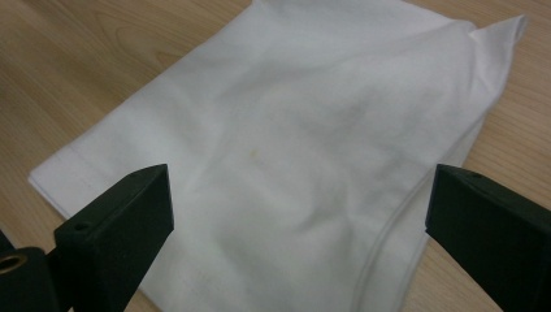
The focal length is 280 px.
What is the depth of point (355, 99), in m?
0.175
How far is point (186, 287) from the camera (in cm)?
12.7
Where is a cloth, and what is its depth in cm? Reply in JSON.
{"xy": [293, 150], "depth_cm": 16.0}
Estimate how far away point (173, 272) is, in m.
0.130
